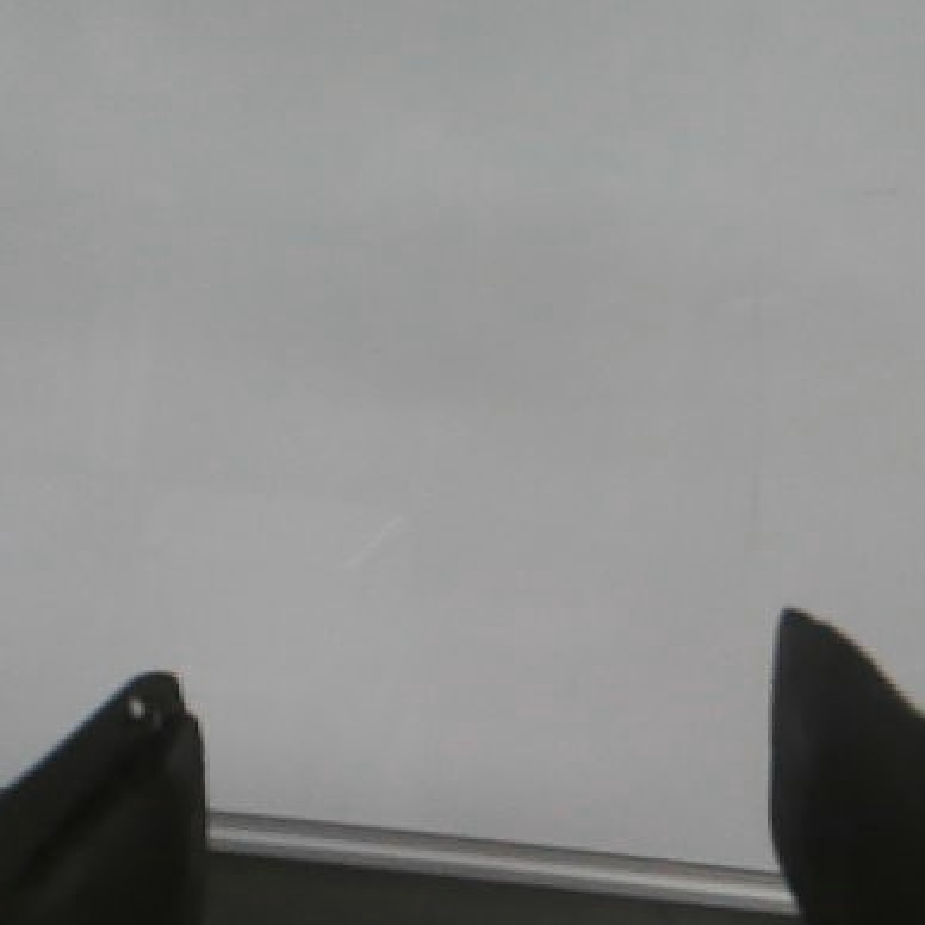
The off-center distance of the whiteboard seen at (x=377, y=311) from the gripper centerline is 3.2cm left.
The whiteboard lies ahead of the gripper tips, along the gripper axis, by 23.5cm.
